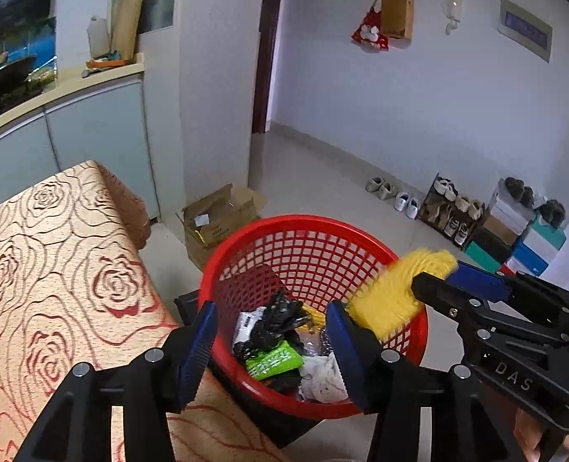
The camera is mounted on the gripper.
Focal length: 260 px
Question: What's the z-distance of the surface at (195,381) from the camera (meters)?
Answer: 0.077 meters

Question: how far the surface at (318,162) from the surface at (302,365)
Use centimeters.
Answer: 181.6 centimeters

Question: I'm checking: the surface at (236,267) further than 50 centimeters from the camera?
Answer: no

